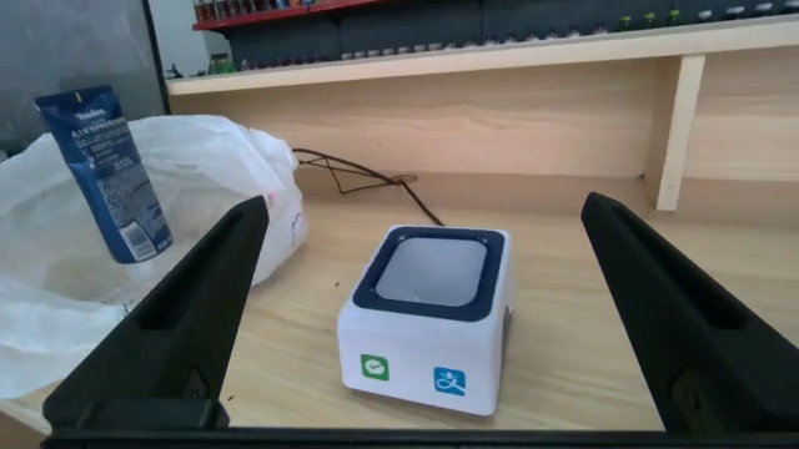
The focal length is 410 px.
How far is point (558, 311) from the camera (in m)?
0.314
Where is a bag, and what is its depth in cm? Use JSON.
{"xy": [51, 287], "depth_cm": 40.7}
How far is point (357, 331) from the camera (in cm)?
24.3
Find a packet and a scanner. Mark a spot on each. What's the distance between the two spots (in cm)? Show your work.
Packet: pixel (107, 168), depth: about 37.4 cm
Scanner: pixel (430, 317), depth: about 23.3 cm
Difference across the image: about 30.4 cm
Depth difference = 37.4 - 23.3 = 14.1 cm
Straight-line distance = sqrt(difference across the image^2 + depth difference^2) = sqrt(30.4^2 + 14.1^2) = 33.5 cm
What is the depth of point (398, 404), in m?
0.251
